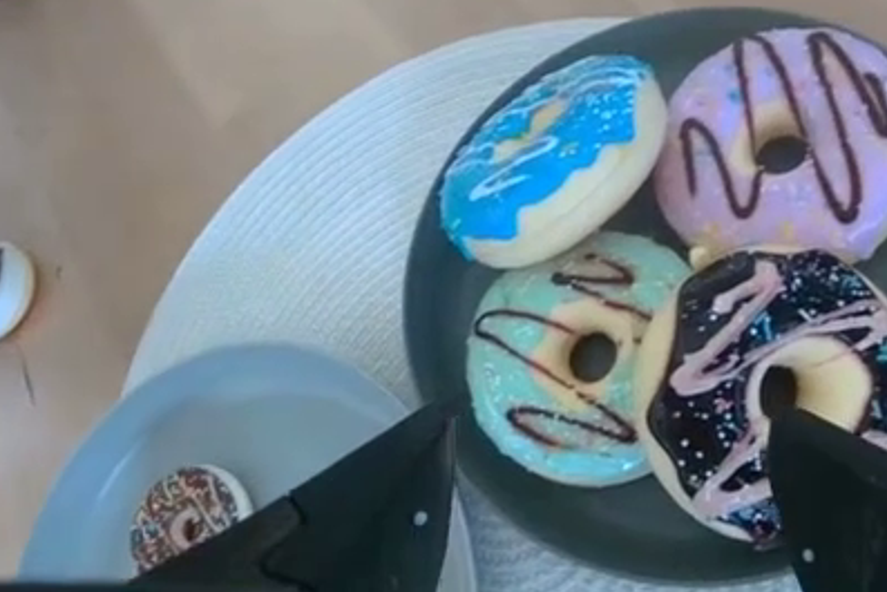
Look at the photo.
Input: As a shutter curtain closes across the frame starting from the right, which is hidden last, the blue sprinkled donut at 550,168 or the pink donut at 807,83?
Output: The blue sprinkled donut.
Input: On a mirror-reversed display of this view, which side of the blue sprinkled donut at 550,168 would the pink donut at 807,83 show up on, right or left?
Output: Left.
